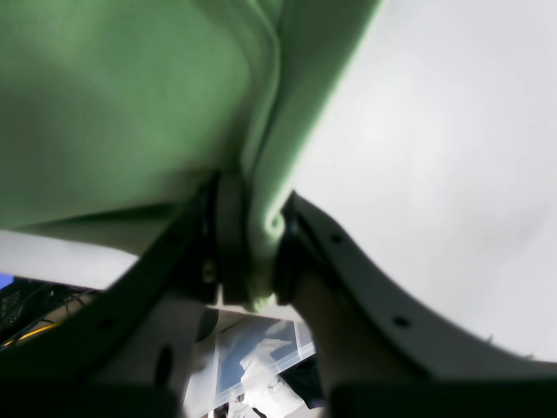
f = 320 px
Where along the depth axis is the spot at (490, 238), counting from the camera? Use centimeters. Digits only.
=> 14.9
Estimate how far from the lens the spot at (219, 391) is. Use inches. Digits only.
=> 31.2
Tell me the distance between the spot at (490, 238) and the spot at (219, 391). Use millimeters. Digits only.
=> 822
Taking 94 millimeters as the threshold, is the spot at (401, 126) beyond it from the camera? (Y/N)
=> Y.
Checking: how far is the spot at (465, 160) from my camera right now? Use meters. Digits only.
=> 0.137
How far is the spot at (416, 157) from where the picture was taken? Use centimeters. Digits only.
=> 13.5
